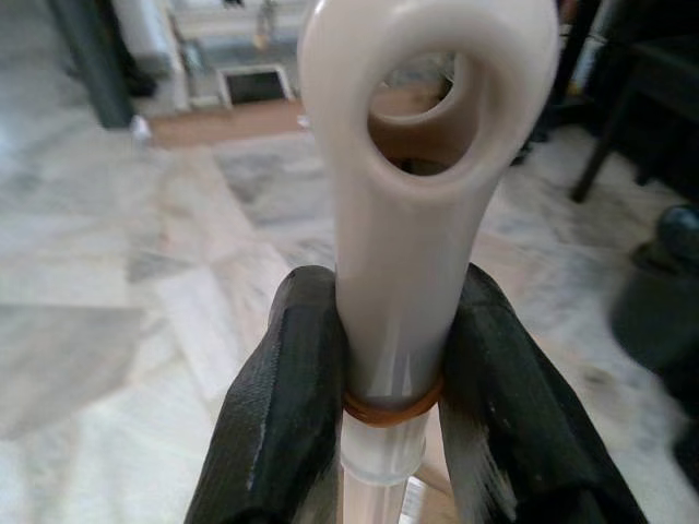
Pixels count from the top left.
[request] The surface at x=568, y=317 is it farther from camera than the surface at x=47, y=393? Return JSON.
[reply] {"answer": true}
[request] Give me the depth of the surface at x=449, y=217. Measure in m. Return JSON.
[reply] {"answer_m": 0.060}
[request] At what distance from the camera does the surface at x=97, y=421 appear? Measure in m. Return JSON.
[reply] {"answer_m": 0.829}
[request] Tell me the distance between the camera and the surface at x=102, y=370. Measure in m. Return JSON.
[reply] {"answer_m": 0.895}
